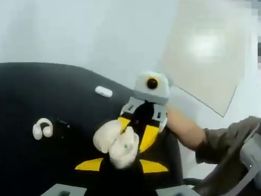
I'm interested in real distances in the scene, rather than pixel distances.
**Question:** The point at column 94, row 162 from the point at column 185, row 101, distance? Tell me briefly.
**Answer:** Somewhere around 66 centimetres.

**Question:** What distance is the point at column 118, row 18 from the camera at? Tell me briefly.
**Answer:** Close to 63 centimetres.

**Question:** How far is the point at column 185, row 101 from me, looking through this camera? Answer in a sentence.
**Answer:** The camera is 64 centimetres from the point at column 185, row 101.

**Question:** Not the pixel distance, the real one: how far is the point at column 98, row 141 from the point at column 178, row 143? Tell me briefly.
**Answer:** 22 centimetres or so.

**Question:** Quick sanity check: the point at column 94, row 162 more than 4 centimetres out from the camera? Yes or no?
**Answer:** Yes

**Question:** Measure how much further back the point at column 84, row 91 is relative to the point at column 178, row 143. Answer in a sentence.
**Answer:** I'd say 6 centimetres.

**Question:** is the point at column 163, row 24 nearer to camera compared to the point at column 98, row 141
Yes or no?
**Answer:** No

